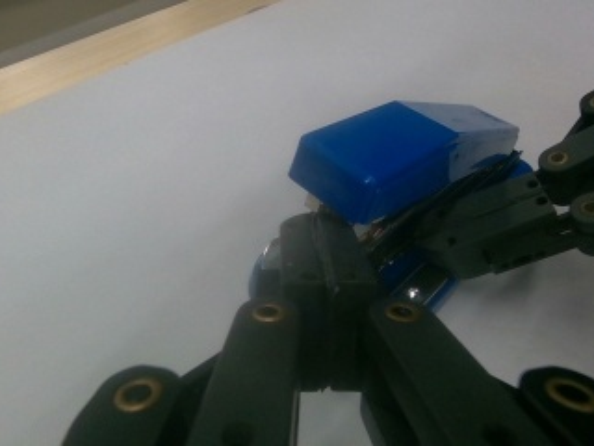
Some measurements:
- Of pixel (485, 108) and pixel (80, 155), which one is farther from the camera?
- pixel (485, 108)
- Checking: how far is pixel (351, 171) from my camera right now? In millimetres, please.
- around 92 millimeters
- Of pixel (19, 77) and pixel (554, 95), which sits deeper in the scene?
- pixel (19, 77)
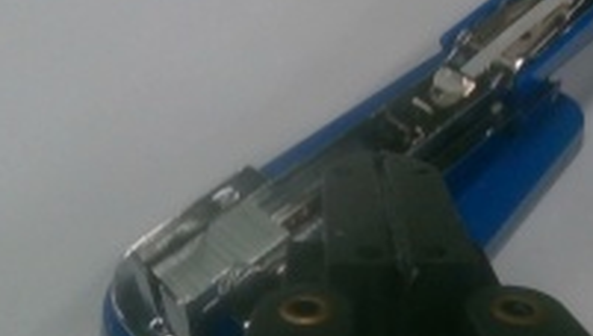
- Of pixel (281, 246) and pixel (36, 296), which one is farther from the camera?
- pixel (36, 296)
- Checking: how far is pixel (219, 36) from my camera right now? In millimetres, please.
- around 217 millimeters
- Of pixel (205, 10) and pixel (385, 92), which sits deeper in the scene?
- pixel (205, 10)
